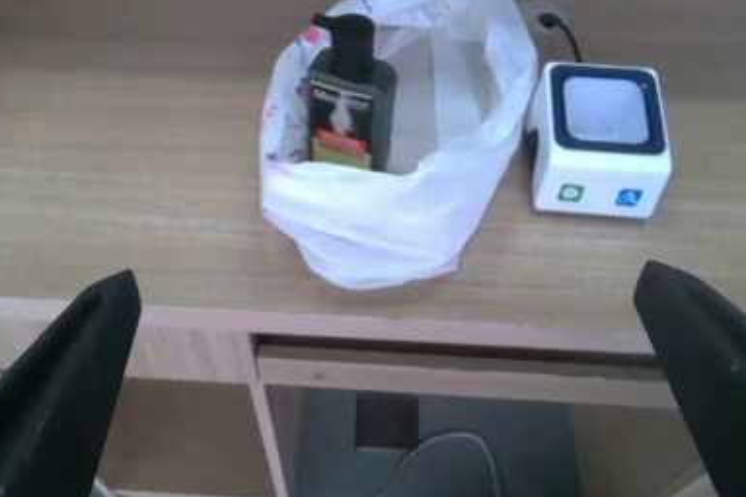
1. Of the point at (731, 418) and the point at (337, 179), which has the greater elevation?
point at (731, 418)
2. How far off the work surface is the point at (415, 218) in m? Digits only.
0.068
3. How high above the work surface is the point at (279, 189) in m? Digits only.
0.079
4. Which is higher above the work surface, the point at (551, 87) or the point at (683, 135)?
point at (551, 87)
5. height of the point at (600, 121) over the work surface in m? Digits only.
0.061
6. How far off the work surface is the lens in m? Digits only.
0.398
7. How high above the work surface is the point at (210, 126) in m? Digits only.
0.000
